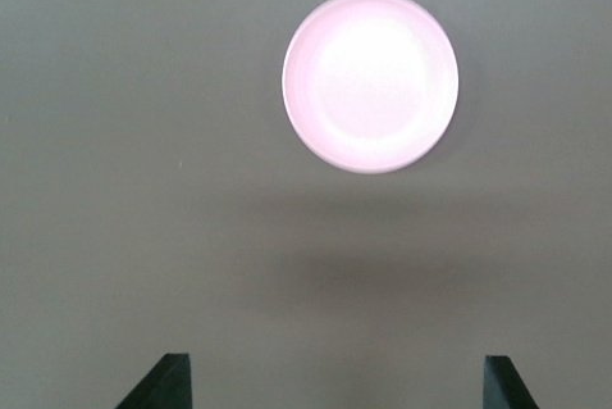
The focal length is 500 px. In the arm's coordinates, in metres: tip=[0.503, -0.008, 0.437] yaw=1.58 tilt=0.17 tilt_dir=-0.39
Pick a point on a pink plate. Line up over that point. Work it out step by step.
Pink plate: at (370, 81)
Going straight down, the gripper lands at: (385, 142)
Error right in the picture ≈ -0.015 m
Error up in the picture ≈ 0.071 m
Picture right, in the arm's axes = (cos(yaw), sin(yaw)) = (cos(1.58), sin(1.58)) = (-0.009, 1.000)
Picture up, in the arm's axes = (-sin(yaw), cos(yaw)) = (-1.000, -0.009)
Move = error right × picture right + error up × picture up = -0.015 × (-0.009, 1.000) + 0.071 × (-1.000, -0.009) = (-0.071, -0.016) m
New position = tip + move = (0.503, -0.008) + (-0.071, -0.016) = (0.432, -0.024) m
Distance to move = √((-0.071)² + (-0.016)²) = 0.073 m
Lined up to begin with (within 0.02 m)? 0.073 ≥ 0.02, so no
